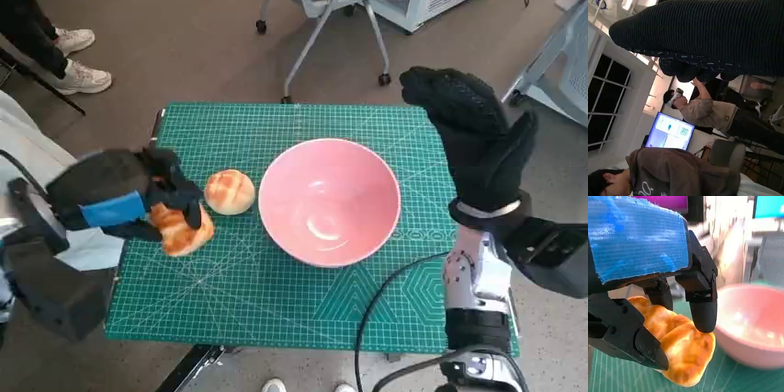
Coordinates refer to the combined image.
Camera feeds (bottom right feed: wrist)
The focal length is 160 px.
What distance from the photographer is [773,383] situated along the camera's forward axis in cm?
26.2

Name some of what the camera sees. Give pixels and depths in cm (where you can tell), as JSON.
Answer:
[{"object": "roll", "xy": [681, 349]}, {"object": "bowl", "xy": [770, 331], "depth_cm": 34.2}]

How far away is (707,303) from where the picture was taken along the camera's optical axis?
12.1 cm

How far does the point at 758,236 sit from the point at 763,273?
0.835ft

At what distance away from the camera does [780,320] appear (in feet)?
1.09

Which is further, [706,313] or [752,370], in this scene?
[752,370]

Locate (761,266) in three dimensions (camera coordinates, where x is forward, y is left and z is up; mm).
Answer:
(1082, -515, 188)

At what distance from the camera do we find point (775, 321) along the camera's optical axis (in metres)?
0.34

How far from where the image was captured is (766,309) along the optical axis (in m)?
0.36

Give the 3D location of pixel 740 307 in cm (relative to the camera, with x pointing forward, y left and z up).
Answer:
(37.6, -12.8, -3.3)

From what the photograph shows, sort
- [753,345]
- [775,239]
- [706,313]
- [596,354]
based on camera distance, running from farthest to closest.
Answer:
[775,239]
[596,354]
[753,345]
[706,313]

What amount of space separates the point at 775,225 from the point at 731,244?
5.409 feet

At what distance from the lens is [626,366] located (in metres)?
0.30

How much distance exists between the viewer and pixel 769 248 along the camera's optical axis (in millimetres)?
1008

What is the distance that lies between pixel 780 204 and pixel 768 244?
32.4 cm

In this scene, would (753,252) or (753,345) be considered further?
(753,252)

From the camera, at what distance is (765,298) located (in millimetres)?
361

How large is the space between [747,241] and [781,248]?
228mm
